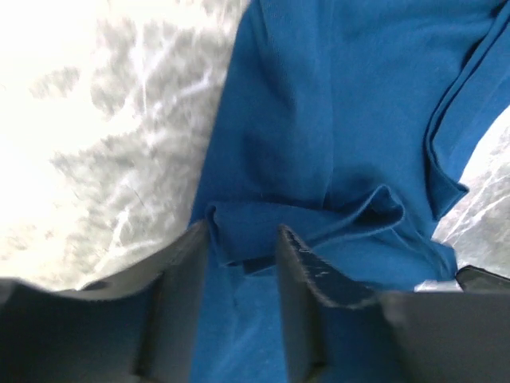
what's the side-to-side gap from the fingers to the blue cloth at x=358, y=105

right: 7.1 cm

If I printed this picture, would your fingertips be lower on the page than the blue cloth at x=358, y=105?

yes

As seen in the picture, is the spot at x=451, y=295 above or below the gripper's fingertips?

below

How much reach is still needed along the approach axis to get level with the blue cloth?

8.6 cm

